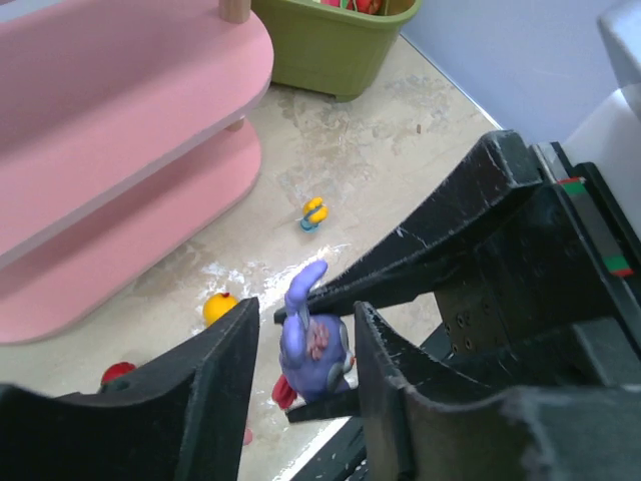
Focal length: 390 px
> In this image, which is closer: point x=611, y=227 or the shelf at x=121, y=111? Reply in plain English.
Point x=611, y=227 is closest.
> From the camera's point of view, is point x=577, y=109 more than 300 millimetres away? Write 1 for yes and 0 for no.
1
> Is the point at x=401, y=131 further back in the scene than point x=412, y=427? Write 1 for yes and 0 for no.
1
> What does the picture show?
Black gripper fingers hold a small purple toy above a beige floor with other small colorful items, beside pink shelves and a green bin.
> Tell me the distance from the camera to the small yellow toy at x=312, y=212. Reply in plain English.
483 millimetres from the camera.
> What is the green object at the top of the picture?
Bin
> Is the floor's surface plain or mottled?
Mottled
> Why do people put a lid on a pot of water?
To boil it faster
